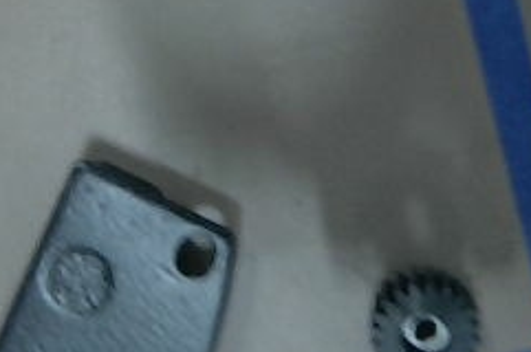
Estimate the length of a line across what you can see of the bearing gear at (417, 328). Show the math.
Actual span ≈ 2.1 cm
Endpoints: (373, 328), (477, 328)
Apparent span = 477 − 373 = 104 px
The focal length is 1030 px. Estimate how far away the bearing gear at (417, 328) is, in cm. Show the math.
Distance from the camera = focal length × actual span ÷ apparent span = 1030 × 2.1 ÷ 104 = 20.8 cm
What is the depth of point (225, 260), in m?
0.203
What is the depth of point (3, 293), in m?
0.223
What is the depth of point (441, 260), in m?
0.216
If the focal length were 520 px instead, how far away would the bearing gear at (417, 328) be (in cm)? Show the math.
Distance from the camera = focal length × actual span ÷ apparent span = 520 × 2.1 ÷ 104 = 10.5 cm
